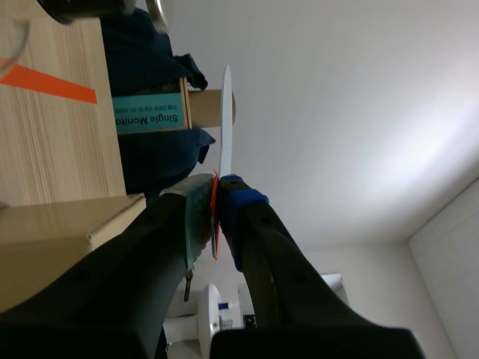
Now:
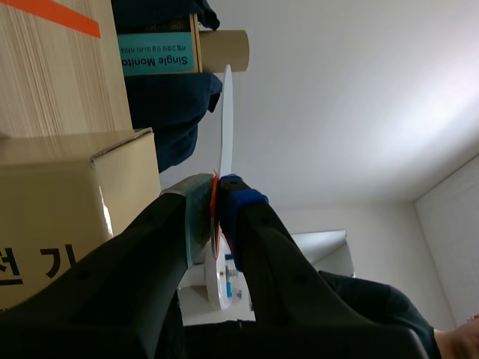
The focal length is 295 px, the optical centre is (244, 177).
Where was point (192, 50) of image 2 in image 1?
[182, 108]
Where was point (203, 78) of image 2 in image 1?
[193, 134]
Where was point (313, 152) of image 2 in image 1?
[303, 195]
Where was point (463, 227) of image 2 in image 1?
[458, 265]
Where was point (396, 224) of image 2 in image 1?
[391, 263]
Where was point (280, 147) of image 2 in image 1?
[270, 192]
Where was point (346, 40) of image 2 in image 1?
[326, 91]
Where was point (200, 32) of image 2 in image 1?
[189, 92]
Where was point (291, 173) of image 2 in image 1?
[282, 216]
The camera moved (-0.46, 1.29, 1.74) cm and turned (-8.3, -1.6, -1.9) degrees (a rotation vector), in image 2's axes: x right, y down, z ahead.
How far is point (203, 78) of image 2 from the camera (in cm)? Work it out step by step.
In image 1: (193, 134)
Lens distortion: small
Without the rotation = (193, 134) rotated by (8.3, 1.6, 1.9) degrees = (202, 88)
Parallax in y = 88 - 78 = 10 px
Pixels from centre = 88 - 177 = -89 px
Depth = (focal length × move down - pixels from centre × move ahead) / parallax = (295 × 1.29 - (-89) × 1.74) / 10 = (380.55 - (-154.86)) / 10 = 535.41 / 10 = 53.5 cm
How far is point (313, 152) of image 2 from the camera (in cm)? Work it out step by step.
In image 1: (303, 195)
Lens distortion: small
Without the rotation = (303, 195) rotated by (8.3, 1.6, 1.9) degrees = (312, 154)
Parallax in y = 154 - 152 = 2 px, too small to triangulate
Depth by eye ≈ 177.3 cm
